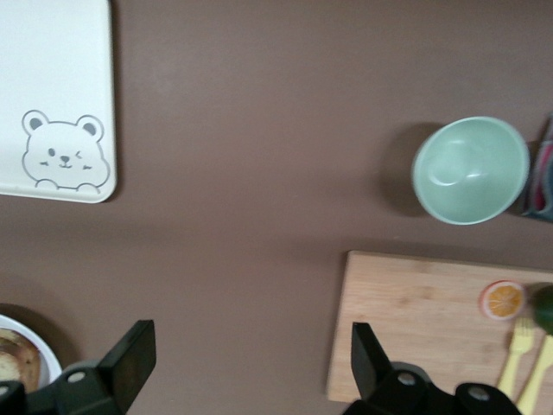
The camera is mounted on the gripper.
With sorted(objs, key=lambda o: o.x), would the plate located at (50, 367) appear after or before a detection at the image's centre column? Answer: Before
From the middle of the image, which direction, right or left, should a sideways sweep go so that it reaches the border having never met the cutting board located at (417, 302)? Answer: Left
